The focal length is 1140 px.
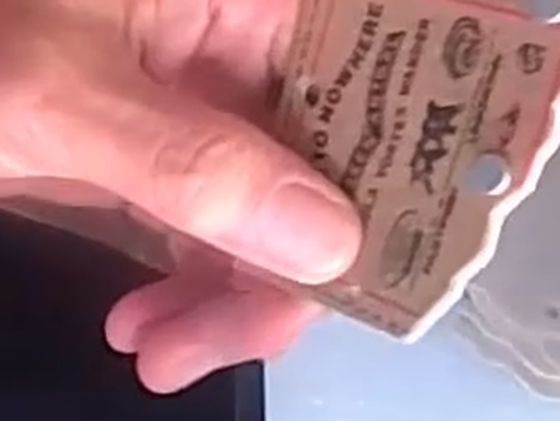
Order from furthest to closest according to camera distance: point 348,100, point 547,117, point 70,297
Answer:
point 70,297
point 348,100
point 547,117

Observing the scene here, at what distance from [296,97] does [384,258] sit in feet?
0.122

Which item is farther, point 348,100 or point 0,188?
point 0,188

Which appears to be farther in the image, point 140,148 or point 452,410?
point 452,410

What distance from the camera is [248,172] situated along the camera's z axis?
20.3 centimetres

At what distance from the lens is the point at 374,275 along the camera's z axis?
8.08 inches

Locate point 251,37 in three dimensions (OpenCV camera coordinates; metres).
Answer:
(-0.005, -0.033, 0.217)

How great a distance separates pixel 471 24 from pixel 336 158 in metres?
0.035

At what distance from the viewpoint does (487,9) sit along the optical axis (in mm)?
197

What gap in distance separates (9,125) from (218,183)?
0.130 feet

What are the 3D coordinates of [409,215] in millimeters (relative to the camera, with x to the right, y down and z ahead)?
(23, 1, 203)

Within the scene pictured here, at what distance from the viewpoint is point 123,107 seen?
20.1cm

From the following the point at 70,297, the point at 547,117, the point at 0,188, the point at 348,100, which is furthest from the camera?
the point at 70,297

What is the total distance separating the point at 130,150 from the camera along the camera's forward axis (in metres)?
0.200

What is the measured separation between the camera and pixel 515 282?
262mm

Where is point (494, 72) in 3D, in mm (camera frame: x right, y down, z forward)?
(37, -24, 196)

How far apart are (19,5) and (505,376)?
13.9 cm

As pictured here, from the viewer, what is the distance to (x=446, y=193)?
7.86 inches

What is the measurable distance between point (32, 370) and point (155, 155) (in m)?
0.215

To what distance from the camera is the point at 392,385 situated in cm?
26.7

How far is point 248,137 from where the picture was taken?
0.672ft

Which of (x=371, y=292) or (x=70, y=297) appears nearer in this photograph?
(x=371, y=292)

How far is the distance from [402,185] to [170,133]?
43 mm
